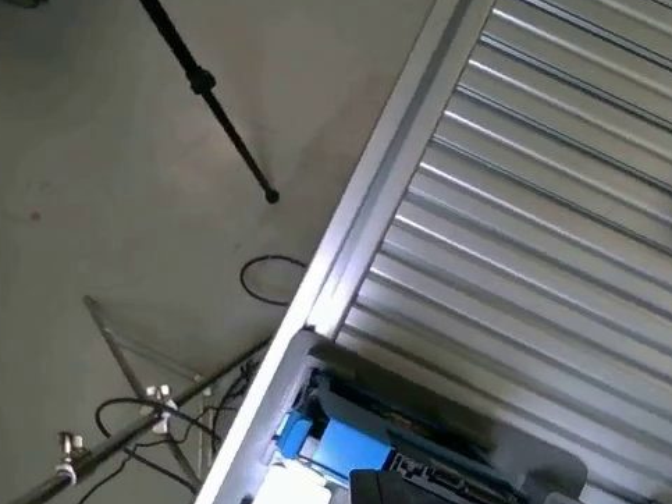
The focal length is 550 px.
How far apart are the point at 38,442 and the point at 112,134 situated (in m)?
0.704

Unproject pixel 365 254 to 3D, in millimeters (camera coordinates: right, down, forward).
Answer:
(20, 2, 371)

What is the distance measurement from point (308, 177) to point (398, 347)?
0.887m

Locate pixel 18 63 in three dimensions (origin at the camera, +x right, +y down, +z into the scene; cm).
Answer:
(-72.2, -42.9, 125.4)

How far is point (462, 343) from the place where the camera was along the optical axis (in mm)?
367

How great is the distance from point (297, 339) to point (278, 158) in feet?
2.979

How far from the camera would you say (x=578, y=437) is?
361 mm

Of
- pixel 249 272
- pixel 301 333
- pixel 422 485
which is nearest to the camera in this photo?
pixel 422 485

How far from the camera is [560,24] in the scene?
1.264ft

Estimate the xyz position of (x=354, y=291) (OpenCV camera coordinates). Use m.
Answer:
(0.012, 0.027, 0.368)

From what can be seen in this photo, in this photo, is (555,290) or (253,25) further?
(253,25)

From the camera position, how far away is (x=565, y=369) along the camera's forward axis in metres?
0.365

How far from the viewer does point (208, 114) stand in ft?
4.061

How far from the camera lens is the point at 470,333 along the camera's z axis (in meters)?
0.367

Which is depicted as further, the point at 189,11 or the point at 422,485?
the point at 189,11

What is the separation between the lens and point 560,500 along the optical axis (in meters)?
0.315

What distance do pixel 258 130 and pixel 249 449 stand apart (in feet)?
3.185

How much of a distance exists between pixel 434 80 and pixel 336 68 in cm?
90.8

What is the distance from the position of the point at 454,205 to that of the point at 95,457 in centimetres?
46.8

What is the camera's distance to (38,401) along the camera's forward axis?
1.187 metres

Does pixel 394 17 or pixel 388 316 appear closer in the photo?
pixel 388 316

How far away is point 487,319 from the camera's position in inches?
14.50

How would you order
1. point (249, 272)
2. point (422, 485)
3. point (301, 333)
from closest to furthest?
point (422, 485), point (301, 333), point (249, 272)
